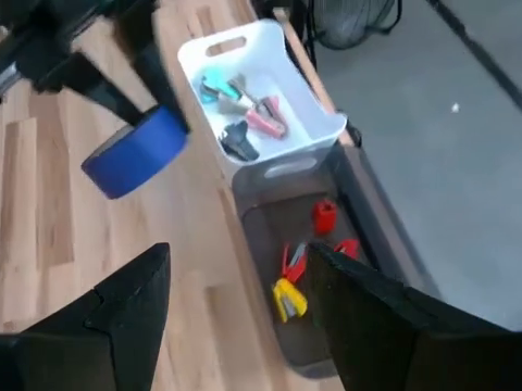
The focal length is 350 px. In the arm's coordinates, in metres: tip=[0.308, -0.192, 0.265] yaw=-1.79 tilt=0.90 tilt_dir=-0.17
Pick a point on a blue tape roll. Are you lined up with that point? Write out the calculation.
Blue tape roll: at (144, 147)
Going straight down, the gripper lands at: (235, 356)
Gap right in the picture ≈ -0.047 m
Gap up in the picture ≈ 0.074 m
Picture right, in the arm's axes = (cos(yaw), sin(yaw)) = (cos(-1.79), sin(-1.79)) = (-0.217, -0.976)
Picture up, in the arm's axes = (-sin(yaw), cos(yaw)) = (0.976, -0.217)
Move = gap right × picture right + gap up × picture up = -0.047 × (-0.217, -0.976) + 0.074 × (0.976, -0.217) = (0.082, 0.030) m
Goal = tip + move = (0.308, -0.192) + (0.082, 0.030) = (0.390, -0.162) m
Distance to move = √(0.082² + 0.030²) = 0.087 m
Lined up (within 0.02 m)? 0.087 ≥ 0.02, so no
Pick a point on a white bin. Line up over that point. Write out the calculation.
White bin: at (260, 60)
Going straight down, the gripper lands at: (235, 356)
Gap right in the picture ≈ 0.044 m
Gap up in the picture ≈ 0.366 m
Picture right, in the arm's axes = (cos(yaw), sin(yaw)) = (cos(-1.79), sin(-1.79)) = (-0.217, -0.976)
Picture up, in the arm's axes = (-sin(yaw), cos(yaw)) = (0.976, -0.217)
Move = gap right × picture right + gap up × picture up = 0.044 × (-0.217, -0.976) + 0.366 × (0.976, -0.217) = (0.348, -0.122) m
Goal = tip + move = (0.308, -0.192) + (0.348, -0.122) = (0.656, -0.314) m
Distance to move = √(0.348² + (-0.122)²) = 0.369 m
Lined up before the move (within 0.02 m)? 0.369 ≥ 0.02, so no
